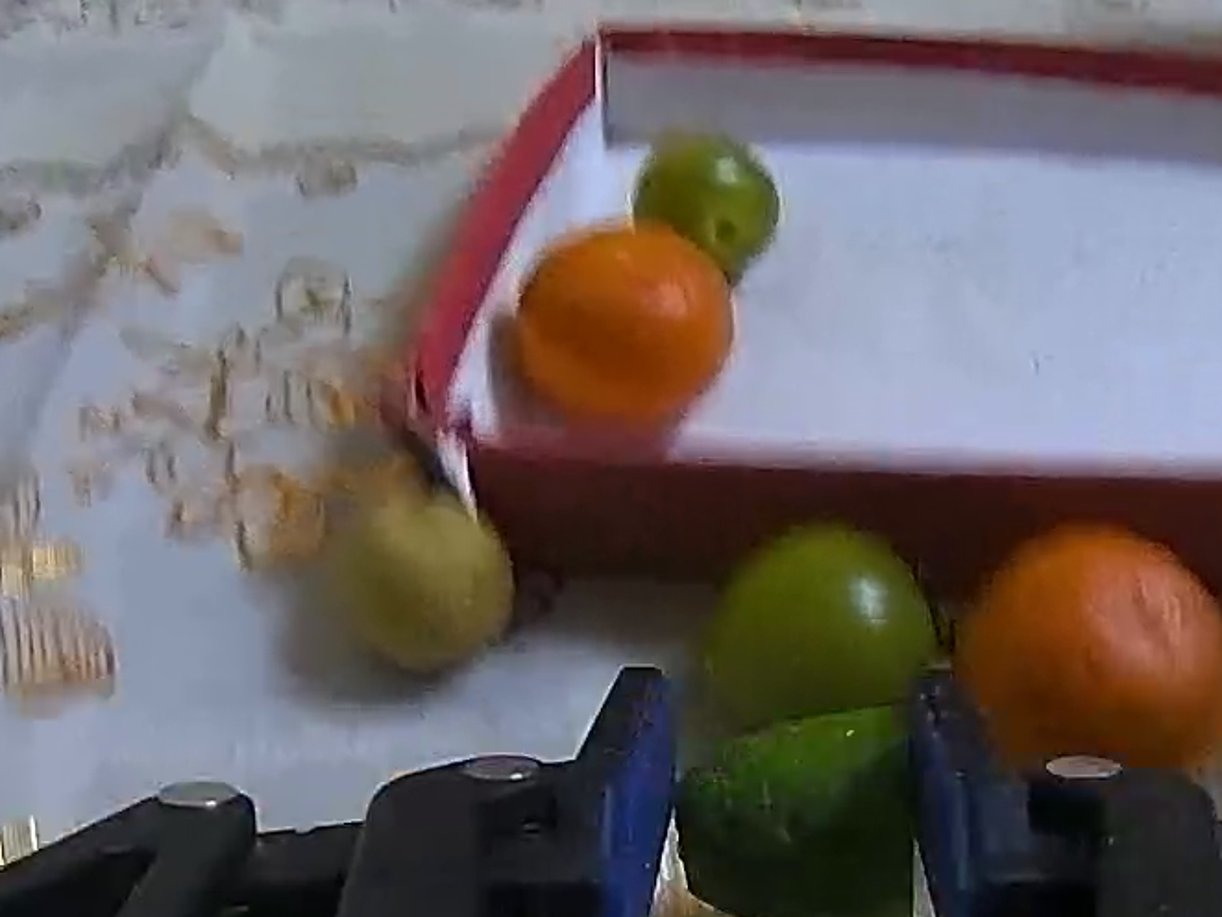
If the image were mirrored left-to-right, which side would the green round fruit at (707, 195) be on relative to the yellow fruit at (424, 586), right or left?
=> Left.
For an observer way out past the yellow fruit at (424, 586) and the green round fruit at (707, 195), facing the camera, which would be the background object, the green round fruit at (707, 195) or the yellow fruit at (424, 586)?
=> The yellow fruit.
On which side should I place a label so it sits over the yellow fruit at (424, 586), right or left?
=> Left.
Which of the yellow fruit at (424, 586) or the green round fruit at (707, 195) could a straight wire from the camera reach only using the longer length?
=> The green round fruit.
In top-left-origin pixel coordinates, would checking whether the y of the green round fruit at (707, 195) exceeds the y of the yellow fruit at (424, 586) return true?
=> No.
